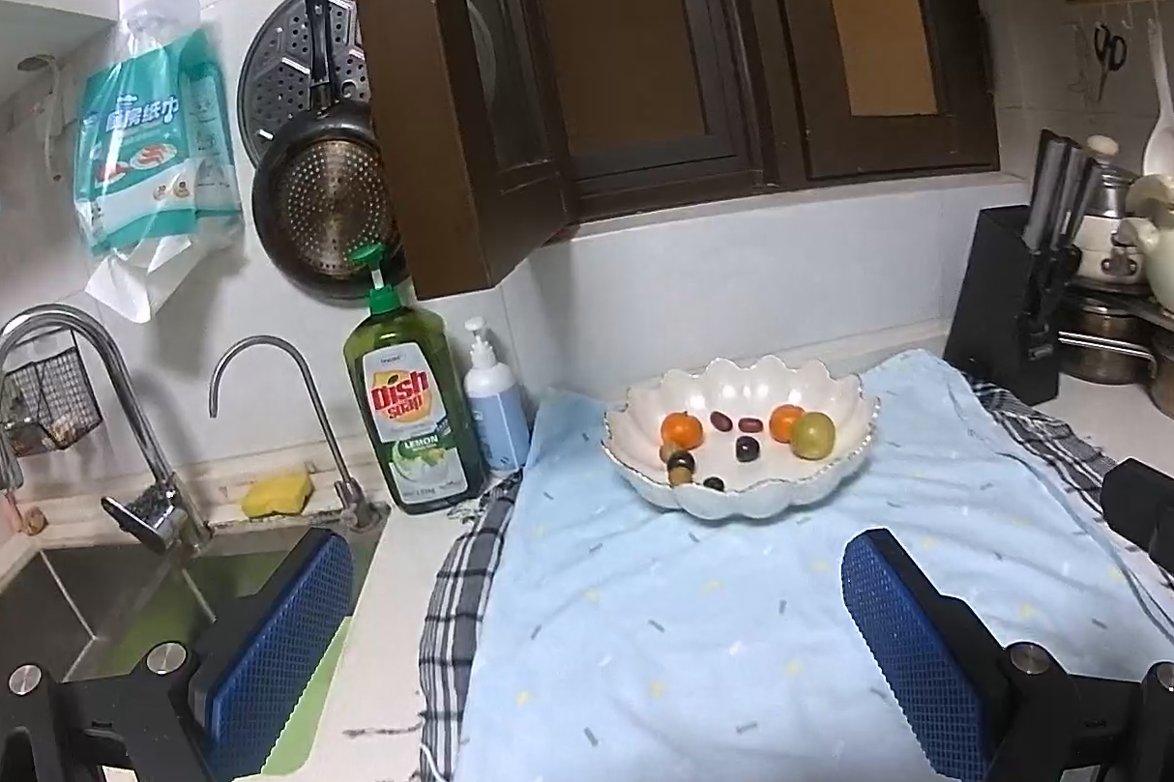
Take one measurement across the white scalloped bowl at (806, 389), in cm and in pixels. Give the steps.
Real size ≈ 27.2 cm
Opposite edges: (602, 443), (872, 433)
Apparent size = √((872 − 602)² + (443 − 433)²) = 270 px
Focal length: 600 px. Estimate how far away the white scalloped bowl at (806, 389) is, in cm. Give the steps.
Distance from the camera = focal length × real size ÷ apparent size = 600 × 27.2 ÷ 270 = 60.4 cm
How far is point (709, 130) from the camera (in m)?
0.775
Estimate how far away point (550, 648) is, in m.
0.414
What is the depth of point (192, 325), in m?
0.648
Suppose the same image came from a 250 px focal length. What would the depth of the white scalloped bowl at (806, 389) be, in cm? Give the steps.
Distance from the camera = focal length × real size ÷ apparent size = 250 × 27.2 ÷ 270 = 25.2 cm
